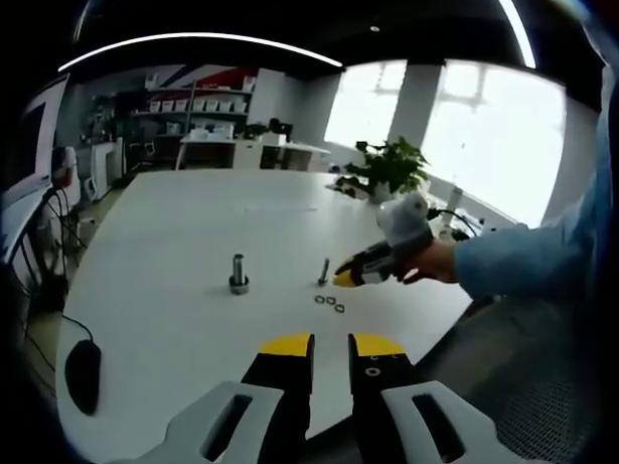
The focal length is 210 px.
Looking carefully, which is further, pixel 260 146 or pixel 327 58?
pixel 327 58

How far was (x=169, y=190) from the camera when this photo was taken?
680 mm

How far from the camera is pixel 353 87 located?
11.501ft

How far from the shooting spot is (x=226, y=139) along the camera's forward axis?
279.2cm

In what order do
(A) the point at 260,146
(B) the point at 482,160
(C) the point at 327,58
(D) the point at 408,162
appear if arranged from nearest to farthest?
1. (D) the point at 408,162
2. (B) the point at 482,160
3. (A) the point at 260,146
4. (C) the point at 327,58

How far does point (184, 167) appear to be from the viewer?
3406 mm

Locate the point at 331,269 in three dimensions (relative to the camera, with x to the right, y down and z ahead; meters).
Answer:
(0.048, 0.081, 0.455)

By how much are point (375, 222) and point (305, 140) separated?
15.829ft

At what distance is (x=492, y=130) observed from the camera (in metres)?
1.50

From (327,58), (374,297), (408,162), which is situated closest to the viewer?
(374,297)

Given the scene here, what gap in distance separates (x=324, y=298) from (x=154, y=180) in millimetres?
904

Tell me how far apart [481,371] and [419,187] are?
39.15 inches

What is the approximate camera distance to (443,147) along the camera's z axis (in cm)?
212.9

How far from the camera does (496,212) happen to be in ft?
5.28

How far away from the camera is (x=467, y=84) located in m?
1.60

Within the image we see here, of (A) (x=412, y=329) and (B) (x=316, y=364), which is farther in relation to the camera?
(A) (x=412, y=329)

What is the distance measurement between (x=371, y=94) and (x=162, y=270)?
4034 millimetres

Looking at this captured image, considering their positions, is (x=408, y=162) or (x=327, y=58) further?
(x=327, y=58)

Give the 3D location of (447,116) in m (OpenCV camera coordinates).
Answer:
(1.699, -1.498, 1.984)

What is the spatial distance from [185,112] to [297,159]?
3259 mm

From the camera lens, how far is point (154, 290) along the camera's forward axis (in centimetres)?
28.8

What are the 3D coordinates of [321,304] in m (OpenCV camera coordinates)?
(0.020, 0.126, 0.355)

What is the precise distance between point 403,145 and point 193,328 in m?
1.07
